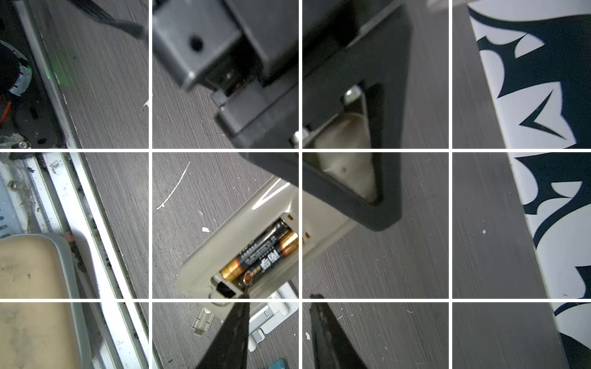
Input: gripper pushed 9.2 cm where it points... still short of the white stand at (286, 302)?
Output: Yes
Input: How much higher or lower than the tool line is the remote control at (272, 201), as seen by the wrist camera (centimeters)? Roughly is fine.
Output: 3 cm up
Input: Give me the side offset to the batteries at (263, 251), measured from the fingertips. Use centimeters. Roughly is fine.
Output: 1 cm left
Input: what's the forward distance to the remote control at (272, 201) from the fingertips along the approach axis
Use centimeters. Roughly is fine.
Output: 3 cm
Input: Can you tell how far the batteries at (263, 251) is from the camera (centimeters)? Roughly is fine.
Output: 11 cm
